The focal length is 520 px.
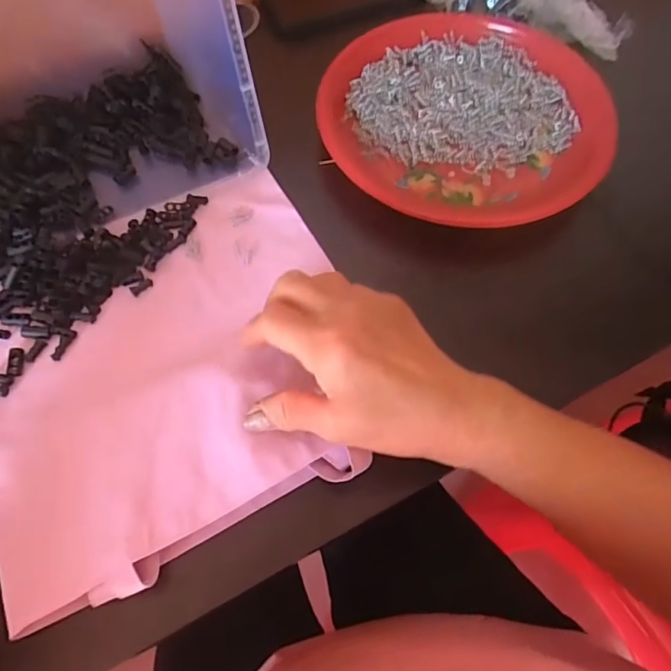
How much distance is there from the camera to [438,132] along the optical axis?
430mm

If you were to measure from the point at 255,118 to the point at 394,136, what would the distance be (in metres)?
0.12

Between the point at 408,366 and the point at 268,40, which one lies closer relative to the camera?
the point at 408,366

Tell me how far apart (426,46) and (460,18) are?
46 millimetres

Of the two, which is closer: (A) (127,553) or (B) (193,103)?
(A) (127,553)

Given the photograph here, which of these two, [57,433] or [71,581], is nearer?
[71,581]

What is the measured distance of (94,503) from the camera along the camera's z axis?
29.1cm

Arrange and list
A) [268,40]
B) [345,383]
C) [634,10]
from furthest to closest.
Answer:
[634,10]
[268,40]
[345,383]

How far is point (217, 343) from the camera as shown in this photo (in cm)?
35.0

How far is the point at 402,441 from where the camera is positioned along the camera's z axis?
0.866 ft

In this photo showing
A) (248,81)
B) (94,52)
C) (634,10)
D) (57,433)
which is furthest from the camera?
(634,10)

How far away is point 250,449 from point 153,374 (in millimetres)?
93

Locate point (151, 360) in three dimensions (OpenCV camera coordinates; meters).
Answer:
(-0.125, 0.017, 0.349)

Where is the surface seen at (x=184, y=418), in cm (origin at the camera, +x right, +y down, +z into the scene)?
(-9.4, 5.1, 32.0)

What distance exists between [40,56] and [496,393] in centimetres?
44.0

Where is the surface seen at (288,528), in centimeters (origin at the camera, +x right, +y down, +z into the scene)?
(-2.9, 11.9, 32.1)

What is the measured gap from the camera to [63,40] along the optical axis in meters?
0.42

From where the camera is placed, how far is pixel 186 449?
0.31 m

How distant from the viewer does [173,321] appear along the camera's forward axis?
36.4cm

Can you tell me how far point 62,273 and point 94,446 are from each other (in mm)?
130

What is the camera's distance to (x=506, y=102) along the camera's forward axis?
0.44 meters

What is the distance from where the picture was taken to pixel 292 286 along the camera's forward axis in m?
0.30

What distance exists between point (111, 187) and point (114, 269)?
8.9cm
